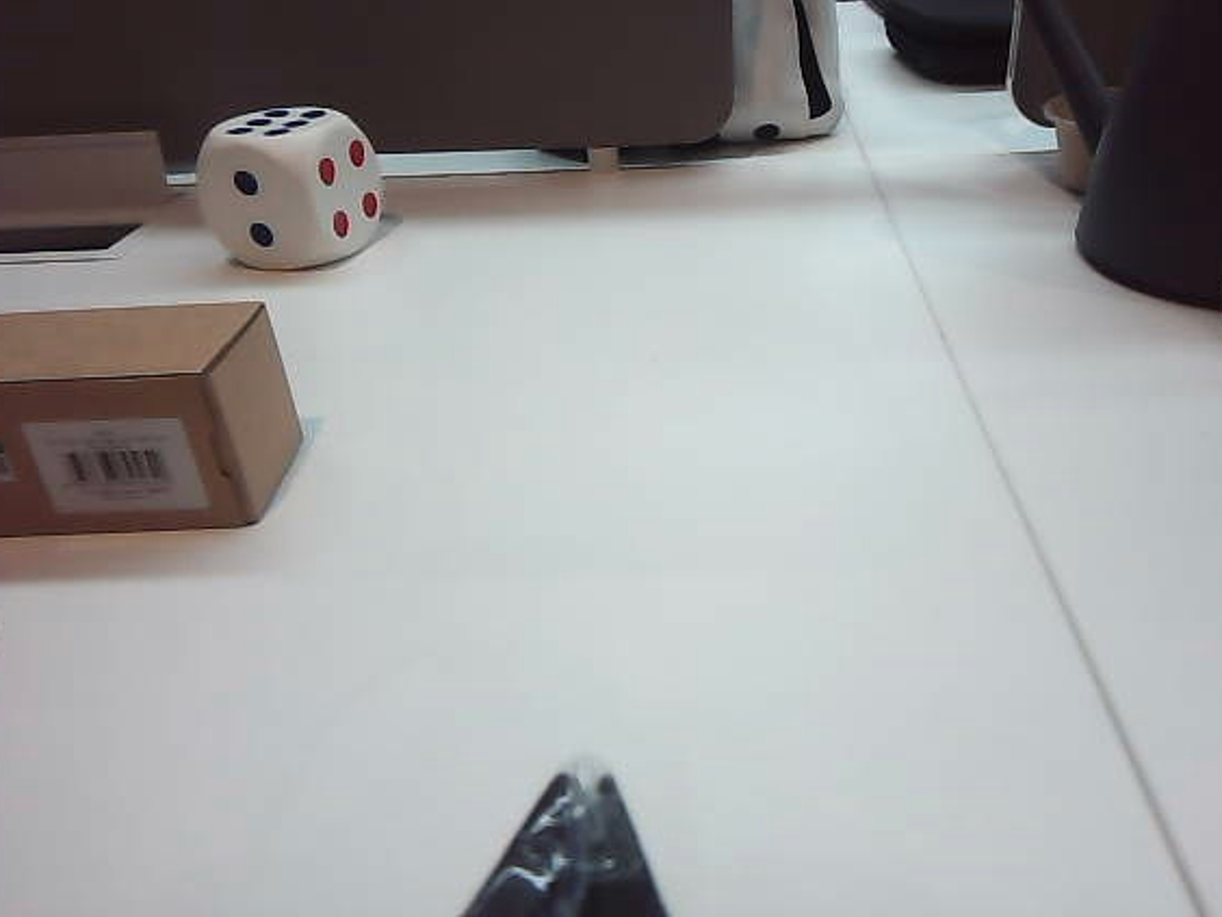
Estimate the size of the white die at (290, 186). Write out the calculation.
Real size ≈ 10.1 cm
Edge pixels: (290, 107), (290, 267)
Apparent size = 267 - 107 = 160 px
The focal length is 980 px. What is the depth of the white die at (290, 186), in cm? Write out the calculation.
Distance = focal length * real size / apparent size = 980 * 10.1 / 160 = 61.9 cm
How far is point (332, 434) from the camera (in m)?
0.43
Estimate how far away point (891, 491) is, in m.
0.38
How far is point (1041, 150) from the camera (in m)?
0.73
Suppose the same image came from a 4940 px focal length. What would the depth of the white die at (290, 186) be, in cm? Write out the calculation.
Distance = focal length * real size / apparent size = 4940 * 10.1 / 160 = 311.8 cm
